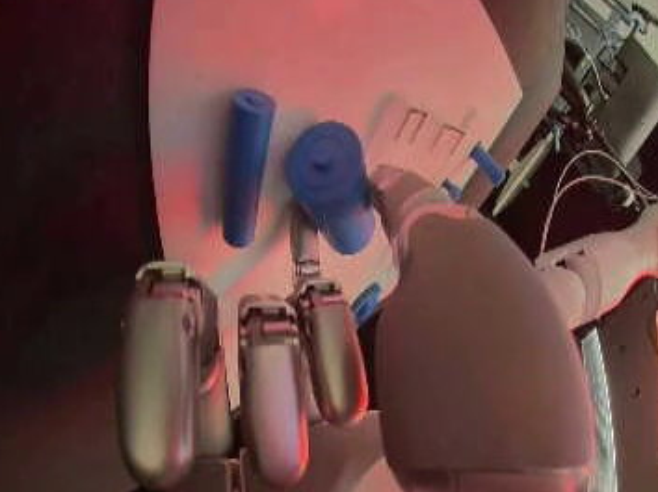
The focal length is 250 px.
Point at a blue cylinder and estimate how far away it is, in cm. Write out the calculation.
Location: (246, 168)
Edges: (230, 246), (254, 92)
Apparent size = sqrt((254 - 230)^2 + (246 - 92)^2) = 156 px
Actual size ≈ 4.8 cm
Distance = focal length * actual size / apparent size = 250 * 4.8 / 156 = 7.7 cm
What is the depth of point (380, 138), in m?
0.133
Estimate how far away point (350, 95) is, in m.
0.102
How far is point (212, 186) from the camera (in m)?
0.084
